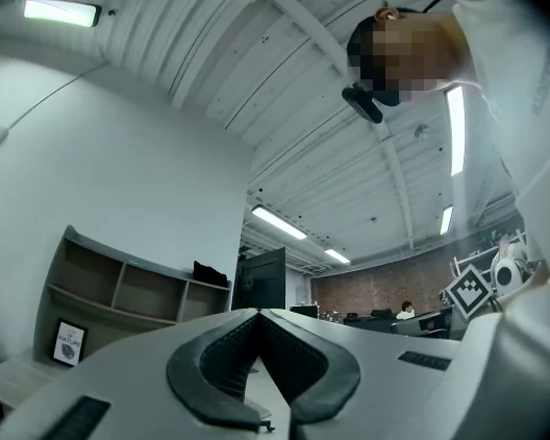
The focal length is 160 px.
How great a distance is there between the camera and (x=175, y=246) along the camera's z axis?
0.79 m

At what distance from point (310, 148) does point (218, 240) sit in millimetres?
1541

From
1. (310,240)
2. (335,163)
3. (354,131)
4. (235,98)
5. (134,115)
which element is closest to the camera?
(134,115)

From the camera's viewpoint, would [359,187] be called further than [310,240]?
No

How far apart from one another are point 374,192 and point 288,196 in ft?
4.72

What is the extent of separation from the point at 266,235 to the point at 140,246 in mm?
2962

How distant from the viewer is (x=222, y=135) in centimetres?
150.8

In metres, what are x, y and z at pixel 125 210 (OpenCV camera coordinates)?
(-0.808, -0.067, 0.636)

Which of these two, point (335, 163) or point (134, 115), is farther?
point (335, 163)

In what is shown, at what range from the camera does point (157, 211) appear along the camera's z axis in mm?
780

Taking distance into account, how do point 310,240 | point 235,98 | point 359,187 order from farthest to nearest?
point 310,240, point 359,187, point 235,98

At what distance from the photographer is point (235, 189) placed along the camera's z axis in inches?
53.21

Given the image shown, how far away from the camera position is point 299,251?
426.2 centimetres

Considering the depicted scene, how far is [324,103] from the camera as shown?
4.549ft

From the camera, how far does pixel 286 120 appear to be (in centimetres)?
155.6

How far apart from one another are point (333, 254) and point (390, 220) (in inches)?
58.08

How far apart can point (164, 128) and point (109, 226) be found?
904mm

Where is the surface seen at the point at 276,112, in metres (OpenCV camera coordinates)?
(0.038, -1.125, 1.476)

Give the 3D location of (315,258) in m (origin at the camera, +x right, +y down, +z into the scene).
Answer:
(1.237, 1.151, 4.681)

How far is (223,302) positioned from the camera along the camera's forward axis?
81.8 cm

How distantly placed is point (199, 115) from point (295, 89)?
99.1cm

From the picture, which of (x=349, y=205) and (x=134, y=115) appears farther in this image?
(x=349, y=205)

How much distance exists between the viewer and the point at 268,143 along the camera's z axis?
5.852 ft
